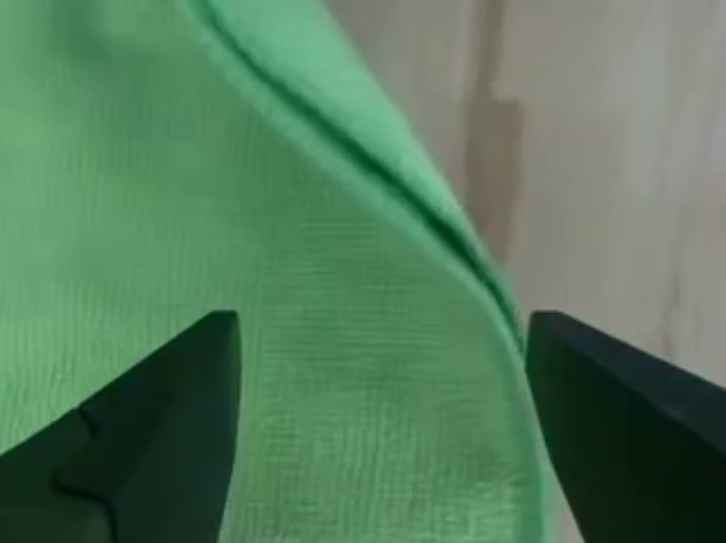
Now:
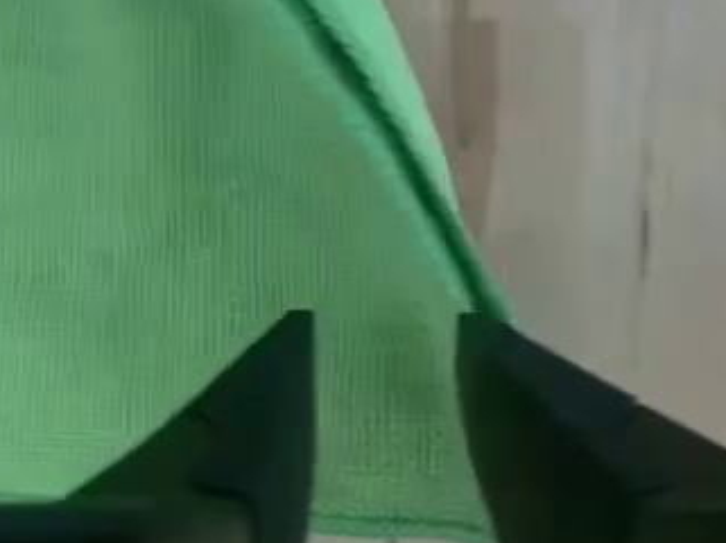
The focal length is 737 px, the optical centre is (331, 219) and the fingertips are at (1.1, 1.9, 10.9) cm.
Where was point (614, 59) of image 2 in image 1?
[652, 166]
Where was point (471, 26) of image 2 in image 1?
[495, 104]
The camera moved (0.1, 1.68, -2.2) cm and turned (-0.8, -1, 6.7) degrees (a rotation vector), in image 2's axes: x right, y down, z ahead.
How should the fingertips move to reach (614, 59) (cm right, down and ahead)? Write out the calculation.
Match in image 1: (652, 166)
Lens distortion: small
Corrected for the turn = (652, 166) rotated by (0.8, 1, -6.7) degrees = (659, 117)
Shift in y = 117 - 59 = 58 px
Pixels from centre = 117 - 219 = -102 px
Depth = (focal length · move down - pixels from centre · move ahead) / shift = (737 · 1.68 - (-102) · (-2.2)) / 58 = (1238.16 - 224.4) / 58 = 1013.76 / 58 = 17.5 cm
Right of the camera = (x - centre x) · depth / focal length = (614 - 331) · 17.5 / 737 = 6.7 cm
Down from the camera = (y - centre y) · depth / focal length = (59 - 219) · 17.5 / 737 = -3.8 cm
From the fingertips = (right, down, depth) - fingertips = (6.7, -3.8, 17.5) - (1.1, 1.9, 10.9) = (5.6, -5.7, 6.6) cm
Between the fingers? no
